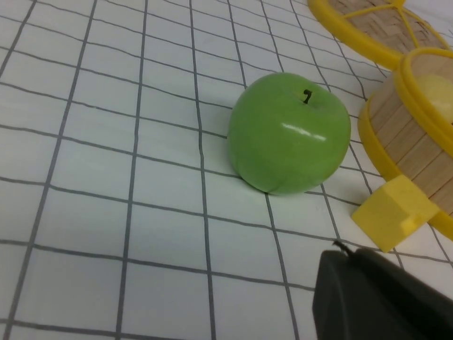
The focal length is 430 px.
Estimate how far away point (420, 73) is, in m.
0.42
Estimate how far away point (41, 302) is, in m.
0.19
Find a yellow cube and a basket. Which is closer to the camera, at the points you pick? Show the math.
Yellow cube: pixel (394, 217), depth: about 28.4 cm
Basket: pixel (400, 137), depth: about 34.5 cm
Depths: 28.4 < 34.5
Closer to the camera: yellow cube
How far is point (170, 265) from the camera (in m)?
0.23
